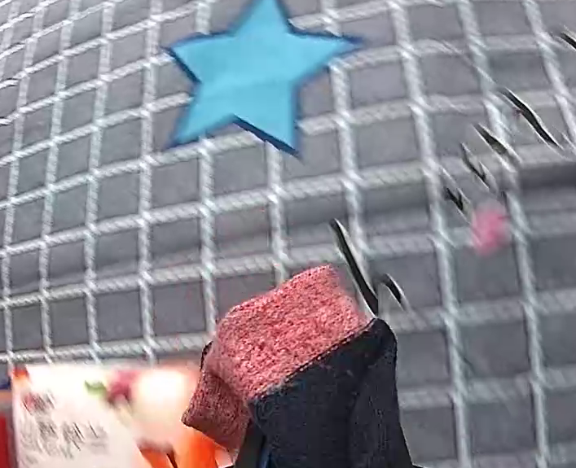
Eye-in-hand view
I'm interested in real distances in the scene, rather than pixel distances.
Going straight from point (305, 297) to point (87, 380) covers 0.158 m.
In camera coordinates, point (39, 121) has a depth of 0.358 m.
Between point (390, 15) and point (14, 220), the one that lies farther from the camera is point (14, 220).
